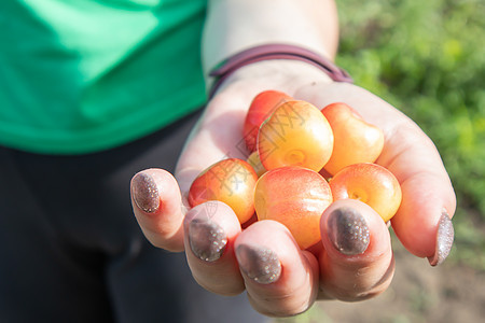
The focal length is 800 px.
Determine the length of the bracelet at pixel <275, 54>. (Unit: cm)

5.7cm

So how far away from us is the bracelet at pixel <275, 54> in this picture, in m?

0.336m

